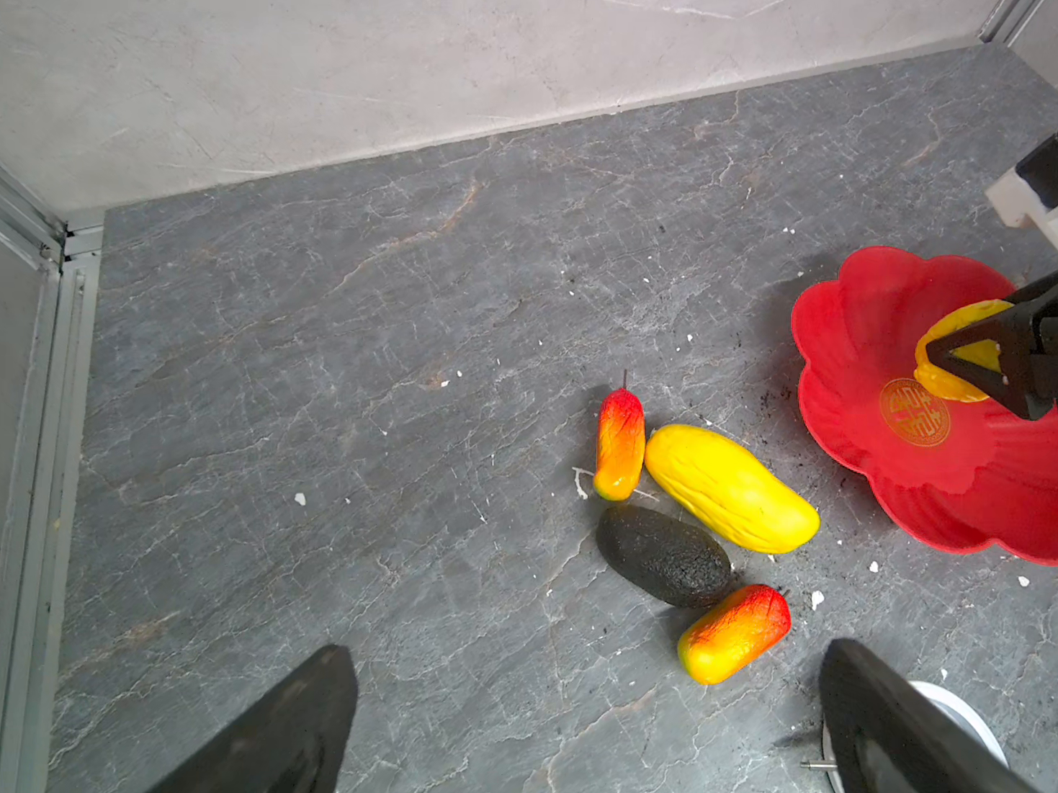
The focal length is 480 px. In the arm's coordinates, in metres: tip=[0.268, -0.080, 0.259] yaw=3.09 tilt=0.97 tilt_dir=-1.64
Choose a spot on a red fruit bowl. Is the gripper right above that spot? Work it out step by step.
Red fruit bowl: at (1023, 512)
Spot straight below the gripper: (574, 685)
Offset right in the image ≈ 0.326 m
Offset up in the image ≈ 0.100 m
Image right, in the arm's axes = (cos(yaw), sin(yaw)) = (cos(3.09), sin(3.09)) = (-0.999, 0.052)
Image up, in the arm's axes = (-sin(yaw), cos(yaw)) = (-0.052, -0.999)
Move = offset right × image right + offset up × image up = 0.326 × (-0.999, 0.052) + 0.100 × (-0.052, -0.999) = (-0.331, -0.083) m
Target = tip + move = (0.268, -0.080) + (-0.331, -0.083) = (-0.063, -0.163) m
Length of the move = √((-0.331)² + (-0.083)²) = 0.341 m
Lined up (within 0.02 m)? 0.341 ≥ 0.02, so no
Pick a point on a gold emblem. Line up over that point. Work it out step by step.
Gold emblem: at (914, 413)
Spot straight below the gripper: (574, 685)
Offset right in the image ≈ 0.289 m
Offset up in the image ≈ 0.188 m
Image right, in the arm's axes = (cos(yaw), sin(yaw)) = (cos(3.09), sin(3.09)) = (-0.999, 0.052)
Image up, in the arm's axes = (-sin(yaw), cos(yaw)) = (-0.052, -0.999)
Move = offset right × image right + offset up × image up = 0.289 × (-0.999, 0.052) + 0.188 × (-0.052, -0.999) = (-0.298, -0.173) m
Target = tip + move = (0.268, -0.080) + (-0.298, -0.173) = (-0.030, -0.253) m
Length of the move = √((-0.298)² + (-0.173)²) = 0.345 m
Already lined up (within 0.02 m)? 0.345 ≥ 0.02, so no
